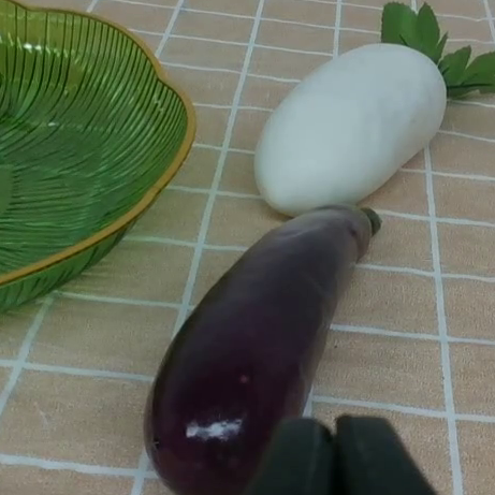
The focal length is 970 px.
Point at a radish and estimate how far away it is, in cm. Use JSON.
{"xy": [354, 119], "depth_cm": 40.7}
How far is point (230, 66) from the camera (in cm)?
53.9
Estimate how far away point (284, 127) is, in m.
0.407
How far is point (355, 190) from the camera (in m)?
0.409
